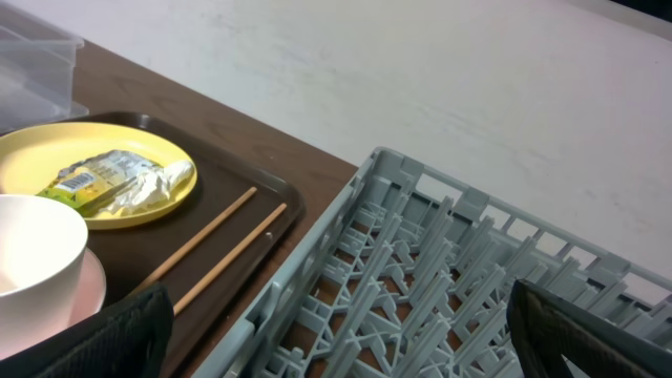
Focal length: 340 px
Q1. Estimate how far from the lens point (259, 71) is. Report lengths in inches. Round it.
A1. Roughly 24 inches from the viewpoint.

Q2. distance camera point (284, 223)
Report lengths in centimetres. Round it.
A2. Estimated at 40 centimetres.

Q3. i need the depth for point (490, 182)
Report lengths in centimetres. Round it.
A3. Somewhere near 57 centimetres.

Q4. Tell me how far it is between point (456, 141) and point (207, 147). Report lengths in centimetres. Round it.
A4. Looks like 39 centimetres.

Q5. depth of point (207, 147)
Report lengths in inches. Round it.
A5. About 19 inches.

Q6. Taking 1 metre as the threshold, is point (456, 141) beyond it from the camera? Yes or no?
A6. No.

